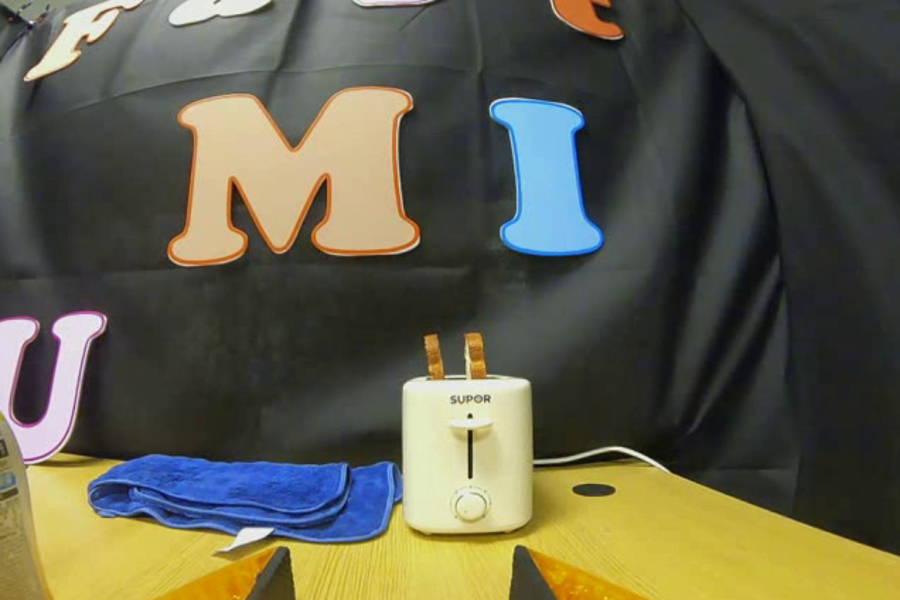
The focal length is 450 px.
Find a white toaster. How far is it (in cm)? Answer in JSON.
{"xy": [467, 415], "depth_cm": 41.5}
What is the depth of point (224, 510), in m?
0.435
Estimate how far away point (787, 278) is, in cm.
61.0
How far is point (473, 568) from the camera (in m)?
0.348
